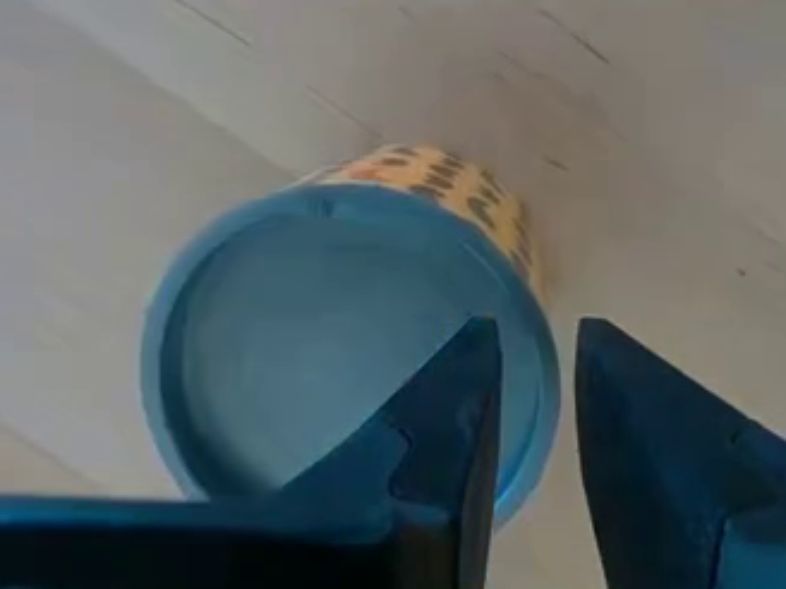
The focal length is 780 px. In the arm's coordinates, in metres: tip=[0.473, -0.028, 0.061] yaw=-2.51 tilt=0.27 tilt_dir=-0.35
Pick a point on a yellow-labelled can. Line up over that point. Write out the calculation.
Yellow-labelled can: at (298, 350)
Going straight down, the gripper lands at: (552, 269)
Gap right in the image ≈ -0.039 m
Gap up in the image ≈ -0.005 m
Image right, in the arm's axes = (cos(yaw), sin(yaw)) = (cos(-2.51), sin(-2.51)) = (-0.807, -0.590)
Image up, in the arm's axes = (-sin(yaw), cos(yaw)) = (0.590, -0.807)
Move = gap right × image right + gap up × image up = -0.039 × (-0.807, -0.590) + (-0.005) × (0.590, -0.807) = (0.029, 0.027) m
Goal = tip + move = (0.473, -0.028) + (0.029, 0.027) = (0.502, -0.001) m
Length of the move = √(0.029² + 0.027²) = 0.040 m
Lined up before the move (within 0.02 m)? 0.040 ≥ 0.02, so no
